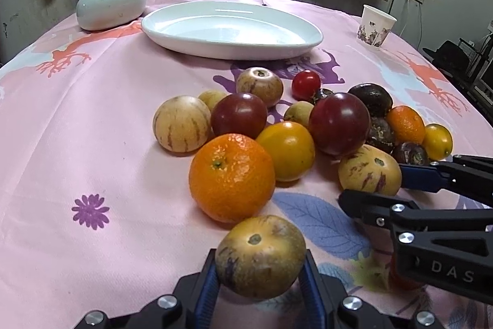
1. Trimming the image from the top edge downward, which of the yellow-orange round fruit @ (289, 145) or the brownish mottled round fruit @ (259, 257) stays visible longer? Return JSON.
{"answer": "the brownish mottled round fruit"}
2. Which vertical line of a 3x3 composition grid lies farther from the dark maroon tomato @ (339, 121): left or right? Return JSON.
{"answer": "left"}
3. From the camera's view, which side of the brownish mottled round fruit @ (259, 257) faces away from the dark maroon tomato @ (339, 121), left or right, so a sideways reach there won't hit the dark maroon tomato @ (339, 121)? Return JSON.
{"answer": "left"}
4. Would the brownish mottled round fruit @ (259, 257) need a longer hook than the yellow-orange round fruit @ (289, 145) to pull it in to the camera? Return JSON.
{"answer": "no"}
